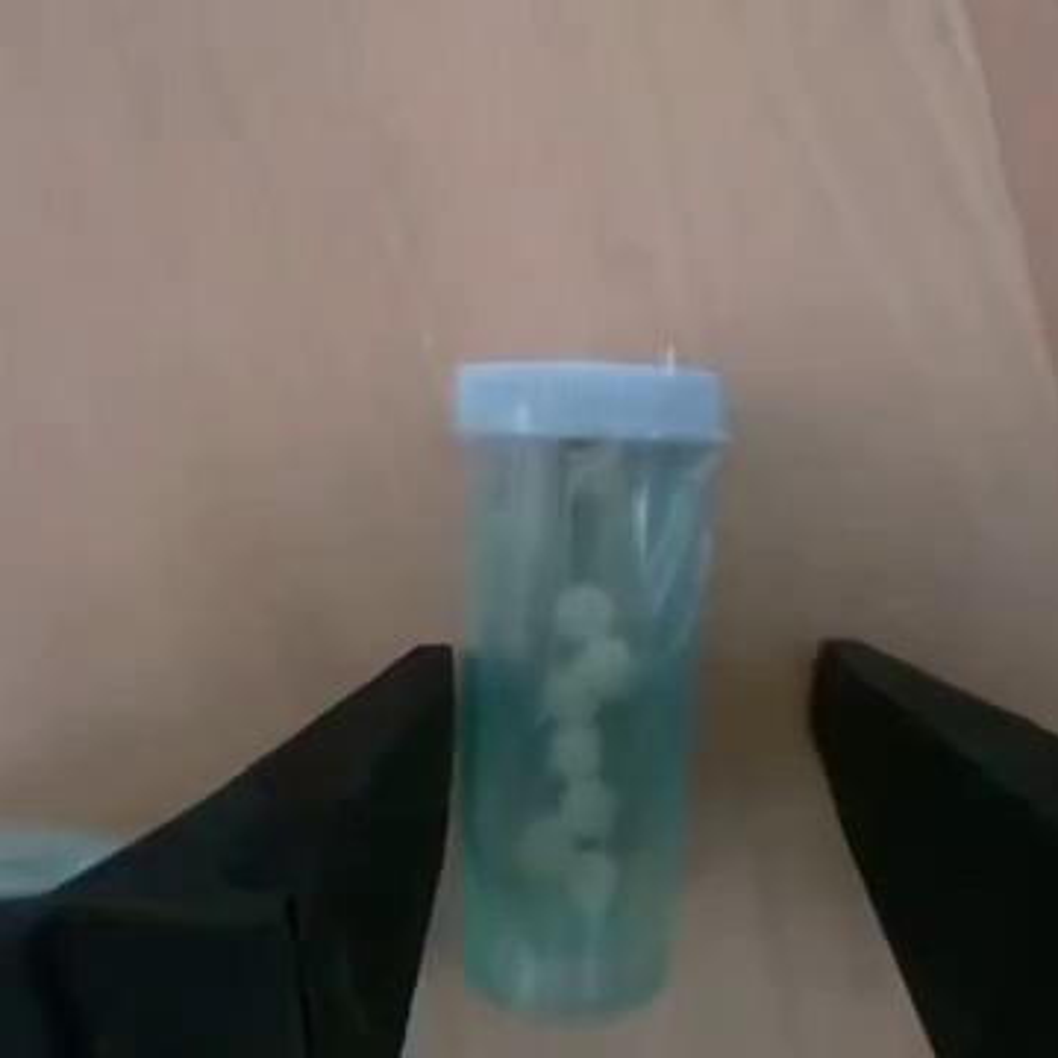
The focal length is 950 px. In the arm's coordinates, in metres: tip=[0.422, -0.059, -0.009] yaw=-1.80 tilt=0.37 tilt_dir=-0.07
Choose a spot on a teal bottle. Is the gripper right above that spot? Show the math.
Teal bottle: at (580, 692)
Going straight down, the gripper lands at: (647, 689)
Gap right in the image ≈ -0.007 m
Gap up in the image ≈ 0.000 m
Image right, in the arm's axes = (cos(yaw), sin(yaw)) = (cos(-1.80), sin(-1.80)) = (-0.227, -0.974)
Image up, in the arm's axes = (-sin(yaw), cos(yaw)) = (0.974, -0.227)
Move = gap right × image right + gap up × image up = -0.007 × (-0.227, -0.974) + 0.000 × (0.974, -0.227) = (0.002, 0.007) m
New position = tip + move = (0.422, -0.059) + (0.002, 0.007) = (0.424, -0.052) m
Distance to move = √(0.002² + 0.007²) = 0.007 m
Lined up (within 0.02 m)? 0.007 < 0.02, so yes
